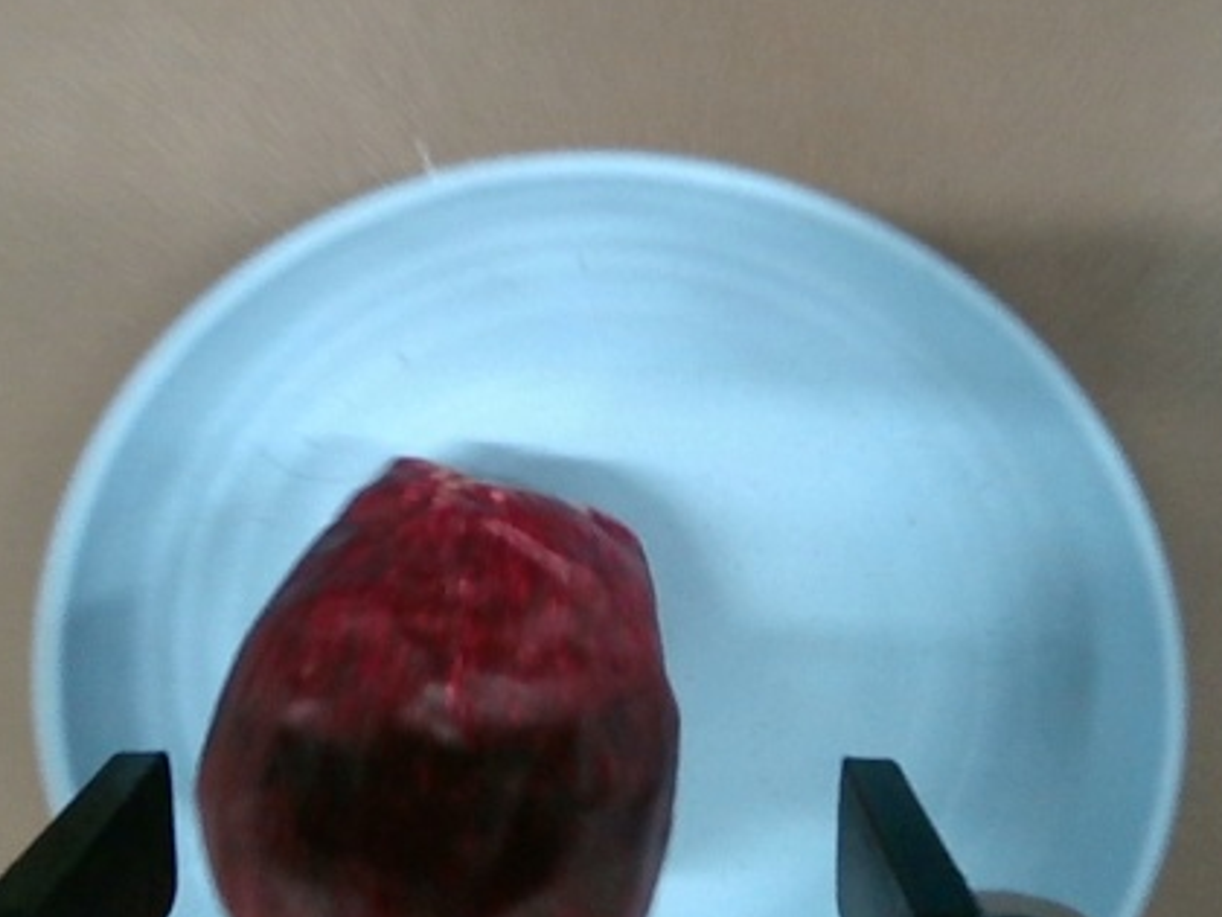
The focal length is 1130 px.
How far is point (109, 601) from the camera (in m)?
0.206
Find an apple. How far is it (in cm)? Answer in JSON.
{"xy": [449, 775], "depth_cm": 13.4}
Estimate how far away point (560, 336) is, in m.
0.202
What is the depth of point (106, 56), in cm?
20.7
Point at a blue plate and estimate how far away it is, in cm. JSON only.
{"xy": [949, 473], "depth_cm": 20.0}
